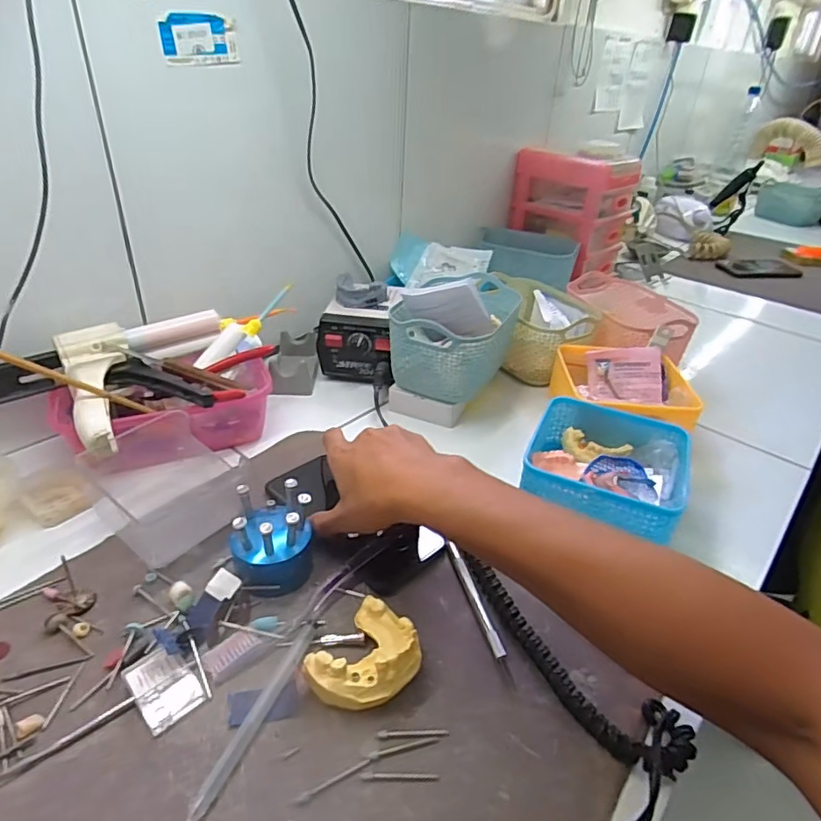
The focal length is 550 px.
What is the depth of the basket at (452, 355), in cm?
64.8
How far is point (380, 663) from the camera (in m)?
0.333
